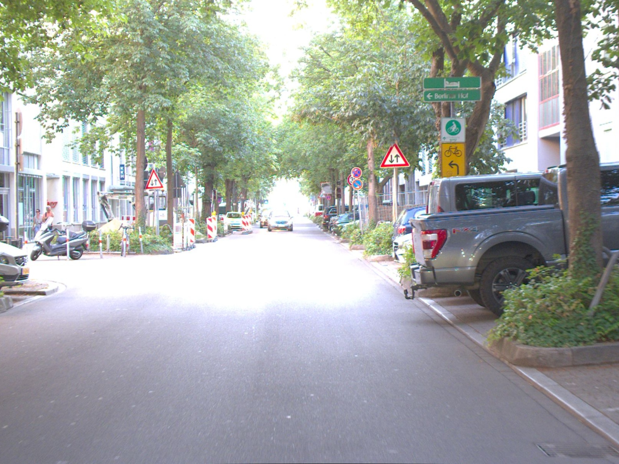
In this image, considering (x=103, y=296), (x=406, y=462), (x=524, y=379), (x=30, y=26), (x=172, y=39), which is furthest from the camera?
(x=172, y=39)

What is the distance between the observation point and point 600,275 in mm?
13282

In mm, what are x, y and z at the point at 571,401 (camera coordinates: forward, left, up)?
(10423, -2068, -1331)

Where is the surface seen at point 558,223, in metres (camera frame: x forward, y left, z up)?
(17.41, -3.27, 0.11)

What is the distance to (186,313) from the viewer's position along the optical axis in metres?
19.0

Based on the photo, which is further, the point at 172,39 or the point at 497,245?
the point at 172,39

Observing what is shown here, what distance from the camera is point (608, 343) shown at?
12.6 meters

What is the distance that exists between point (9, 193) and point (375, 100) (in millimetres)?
22581

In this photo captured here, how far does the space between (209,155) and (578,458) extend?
6497cm

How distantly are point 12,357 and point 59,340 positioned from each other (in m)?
1.56

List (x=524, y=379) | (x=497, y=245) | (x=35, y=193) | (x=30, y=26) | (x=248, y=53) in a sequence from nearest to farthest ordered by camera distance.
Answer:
1. (x=524, y=379)
2. (x=497, y=245)
3. (x=30, y=26)
4. (x=248, y=53)
5. (x=35, y=193)

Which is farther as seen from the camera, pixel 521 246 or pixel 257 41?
pixel 257 41

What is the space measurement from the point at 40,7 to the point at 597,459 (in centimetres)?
1866

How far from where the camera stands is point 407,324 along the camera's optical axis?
56.9ft

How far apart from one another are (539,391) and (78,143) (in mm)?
48665

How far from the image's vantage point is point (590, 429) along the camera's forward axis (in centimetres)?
932

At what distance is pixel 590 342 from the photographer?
1255 cm

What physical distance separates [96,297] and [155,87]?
2647 cm

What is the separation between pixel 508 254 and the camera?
17.7 meters

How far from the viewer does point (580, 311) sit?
12938 mm

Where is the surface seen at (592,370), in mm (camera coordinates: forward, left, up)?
(12088, -2582, -1256)

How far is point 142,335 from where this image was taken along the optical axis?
15962 mm

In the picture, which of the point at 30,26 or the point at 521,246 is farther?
the point at 30,26
